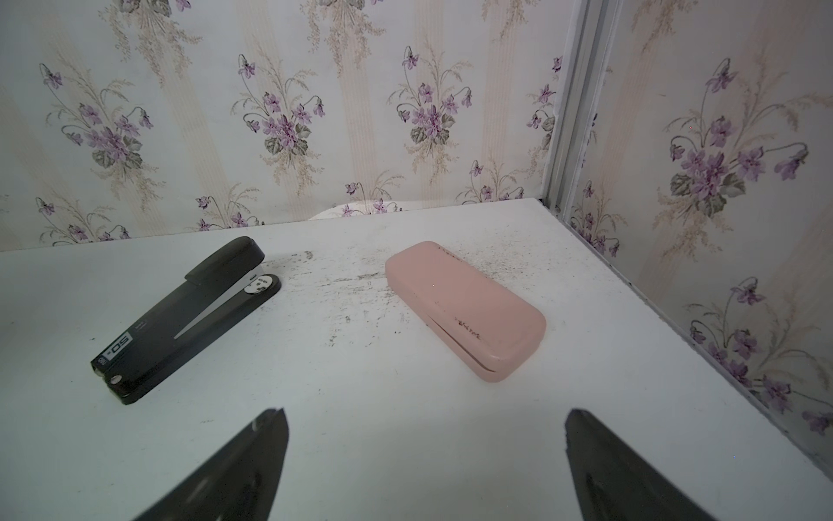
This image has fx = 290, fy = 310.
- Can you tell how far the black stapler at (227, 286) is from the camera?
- 27.6cm
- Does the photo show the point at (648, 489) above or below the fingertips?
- below
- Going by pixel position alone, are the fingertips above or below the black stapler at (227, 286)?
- below
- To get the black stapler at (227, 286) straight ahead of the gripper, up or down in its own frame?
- down
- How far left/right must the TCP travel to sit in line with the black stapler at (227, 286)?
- left 18.4cm
